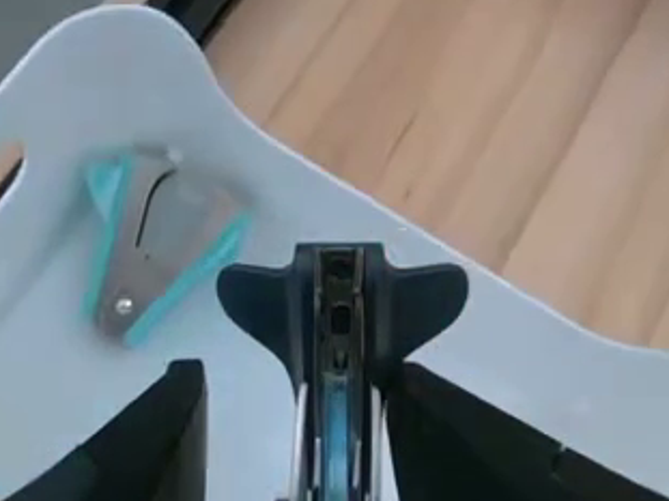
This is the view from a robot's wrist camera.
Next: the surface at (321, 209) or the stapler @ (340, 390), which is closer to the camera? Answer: The stapler @ (340, 390).
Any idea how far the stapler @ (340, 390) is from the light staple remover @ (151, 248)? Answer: Approximately 13 centimetres.
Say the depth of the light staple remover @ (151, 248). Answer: Approximately 20 centimetres.
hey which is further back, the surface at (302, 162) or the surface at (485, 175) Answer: The surface at (485, 175).
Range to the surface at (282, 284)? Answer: Approximately 10 centimetres.
